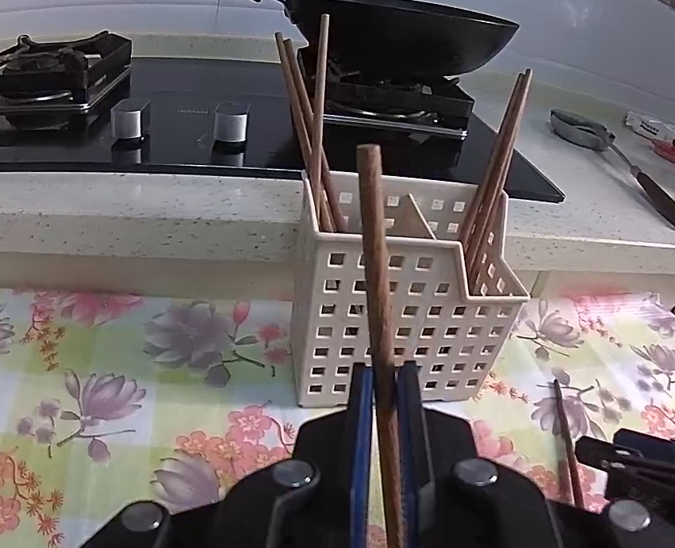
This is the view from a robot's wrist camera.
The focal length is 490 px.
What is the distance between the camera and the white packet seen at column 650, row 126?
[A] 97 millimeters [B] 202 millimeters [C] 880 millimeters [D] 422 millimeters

[C]

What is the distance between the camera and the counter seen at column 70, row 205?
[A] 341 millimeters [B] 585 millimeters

[A]

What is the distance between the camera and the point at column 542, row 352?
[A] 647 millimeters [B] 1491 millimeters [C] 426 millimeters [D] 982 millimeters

[C]

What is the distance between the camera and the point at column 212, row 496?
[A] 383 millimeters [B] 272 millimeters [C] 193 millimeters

[B]

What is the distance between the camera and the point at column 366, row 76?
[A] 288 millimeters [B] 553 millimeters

[B]

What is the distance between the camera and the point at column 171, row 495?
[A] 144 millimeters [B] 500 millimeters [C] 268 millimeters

[C]

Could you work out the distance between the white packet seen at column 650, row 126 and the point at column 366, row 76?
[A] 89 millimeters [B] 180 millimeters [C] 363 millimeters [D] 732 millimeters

[D]

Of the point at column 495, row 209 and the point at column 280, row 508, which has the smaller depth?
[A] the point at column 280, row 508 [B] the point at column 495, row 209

[A]

